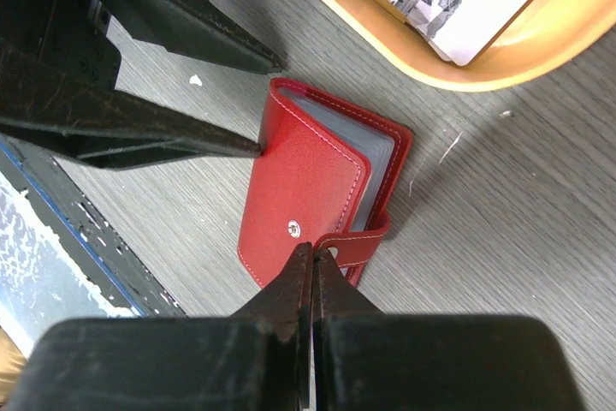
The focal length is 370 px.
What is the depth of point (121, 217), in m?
0.327
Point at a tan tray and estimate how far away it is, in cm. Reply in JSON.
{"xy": [558, 26], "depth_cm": 11.3}
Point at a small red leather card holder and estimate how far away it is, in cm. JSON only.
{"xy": [310, 171], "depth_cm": 16.1}
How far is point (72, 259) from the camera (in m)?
0.408
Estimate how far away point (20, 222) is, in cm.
45.0
